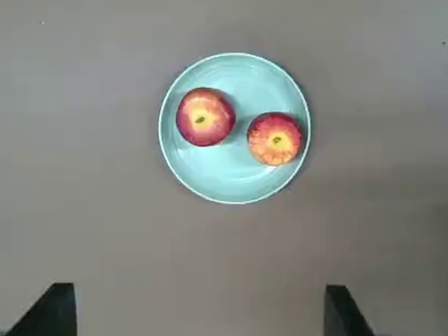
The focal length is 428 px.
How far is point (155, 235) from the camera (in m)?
0.61
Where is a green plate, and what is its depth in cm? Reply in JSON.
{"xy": [235, 187], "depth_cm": 58.2}
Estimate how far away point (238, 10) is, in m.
0.56
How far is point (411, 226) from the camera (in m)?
0.59
